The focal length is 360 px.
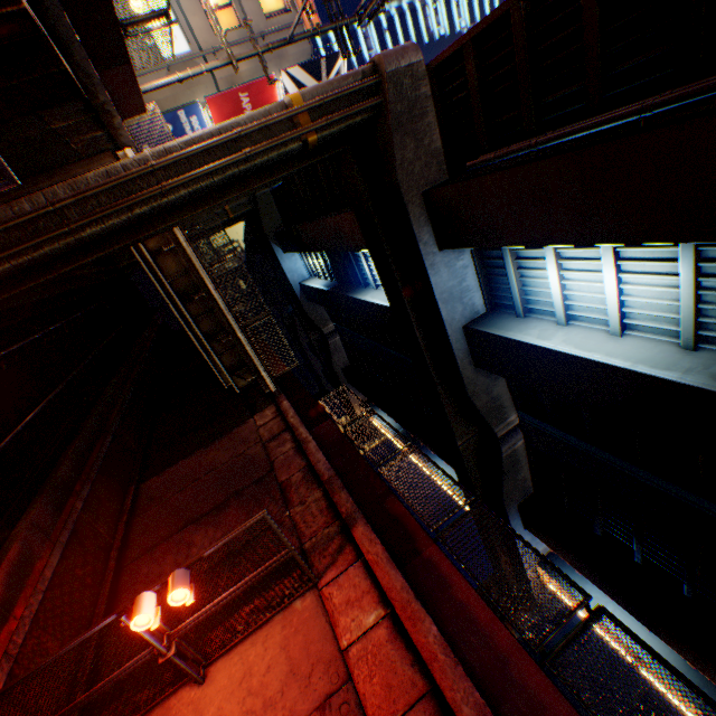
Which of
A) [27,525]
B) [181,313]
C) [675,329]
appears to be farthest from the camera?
[181,313]

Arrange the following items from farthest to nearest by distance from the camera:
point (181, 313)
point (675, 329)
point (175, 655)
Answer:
point (181, 313)
point (675, 329)
point (175, 655)

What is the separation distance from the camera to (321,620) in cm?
634

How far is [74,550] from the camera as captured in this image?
882 centimetres

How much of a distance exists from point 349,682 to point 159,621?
305 centimetres

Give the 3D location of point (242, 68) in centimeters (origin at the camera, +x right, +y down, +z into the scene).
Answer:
(-632, -1579, 1955)

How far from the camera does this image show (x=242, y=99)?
20.6 m

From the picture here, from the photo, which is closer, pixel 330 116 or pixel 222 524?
pixel 222 524

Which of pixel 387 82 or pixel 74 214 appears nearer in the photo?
pixel 74 214

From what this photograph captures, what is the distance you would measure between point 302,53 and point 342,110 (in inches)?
538

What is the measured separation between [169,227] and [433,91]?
9.60 metres

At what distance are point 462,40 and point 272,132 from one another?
595 cm

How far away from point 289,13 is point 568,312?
72.4 ft

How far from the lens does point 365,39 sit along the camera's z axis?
47.2 meters

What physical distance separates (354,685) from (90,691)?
4.20m

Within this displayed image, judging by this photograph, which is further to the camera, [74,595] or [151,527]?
[151,527]

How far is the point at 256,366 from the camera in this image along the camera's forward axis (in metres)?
14.6

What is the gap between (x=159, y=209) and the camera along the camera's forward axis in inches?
403

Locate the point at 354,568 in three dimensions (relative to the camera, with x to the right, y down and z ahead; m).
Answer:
(-0.08, 4.06, 6.90)

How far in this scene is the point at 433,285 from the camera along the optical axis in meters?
13.7

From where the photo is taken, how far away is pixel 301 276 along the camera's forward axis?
3769 centimetres

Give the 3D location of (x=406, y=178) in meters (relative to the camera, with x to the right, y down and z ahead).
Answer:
(1.66, -6.12, 12.20)

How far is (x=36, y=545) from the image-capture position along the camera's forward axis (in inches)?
310
